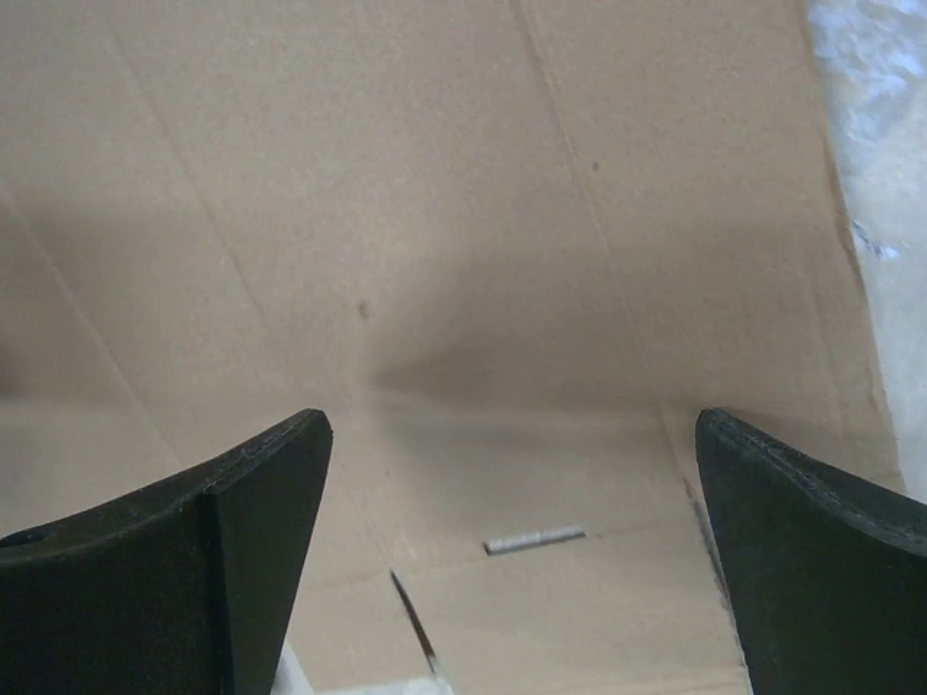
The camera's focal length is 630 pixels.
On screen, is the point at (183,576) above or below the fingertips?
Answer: Below.
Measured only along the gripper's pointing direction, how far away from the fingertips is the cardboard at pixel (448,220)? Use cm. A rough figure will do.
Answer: 4 cm.
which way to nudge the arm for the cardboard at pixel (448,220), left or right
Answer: Left.
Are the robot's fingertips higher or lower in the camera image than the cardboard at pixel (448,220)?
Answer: Lower.
